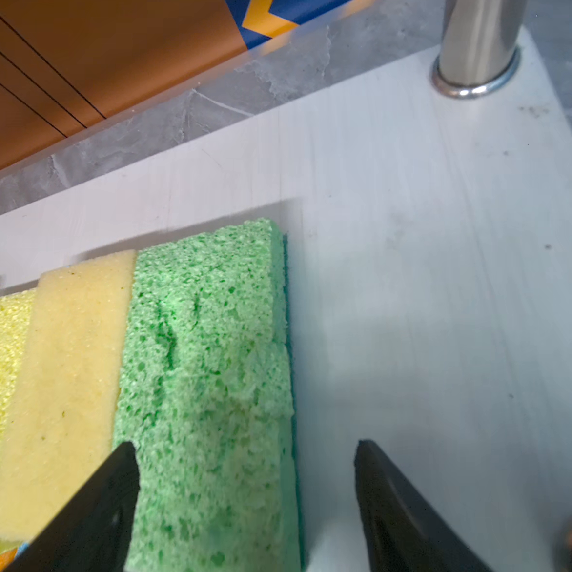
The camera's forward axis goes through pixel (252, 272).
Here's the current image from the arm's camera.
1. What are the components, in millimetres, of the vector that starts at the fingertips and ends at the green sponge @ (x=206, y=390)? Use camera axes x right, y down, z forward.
[-14, -9, 27]
